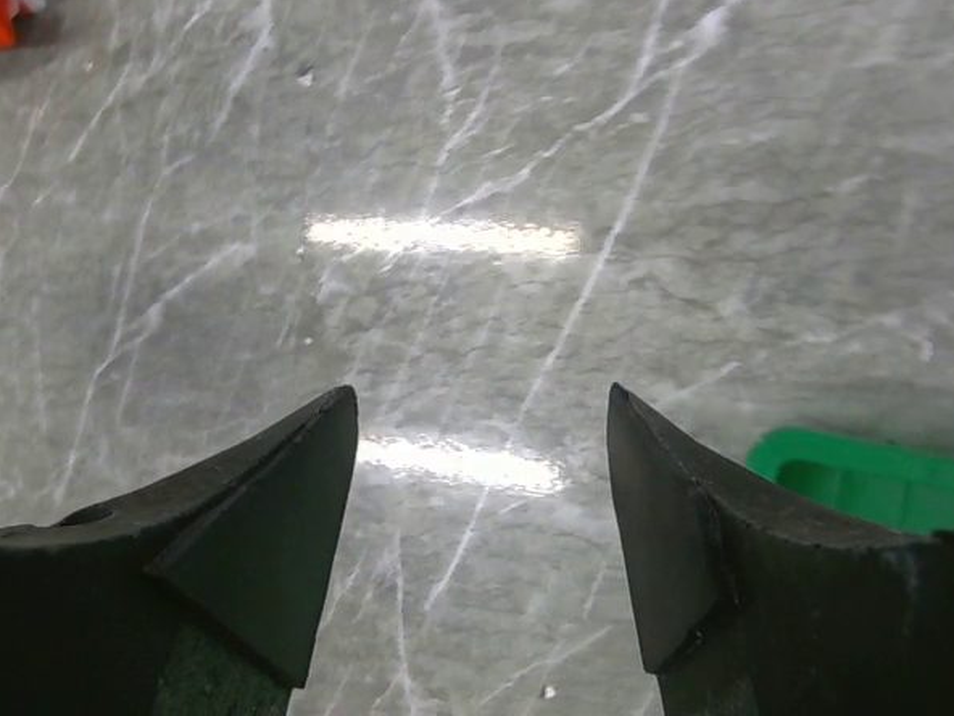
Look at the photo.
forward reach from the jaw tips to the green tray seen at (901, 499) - 46 millimetres
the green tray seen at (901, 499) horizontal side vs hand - Right
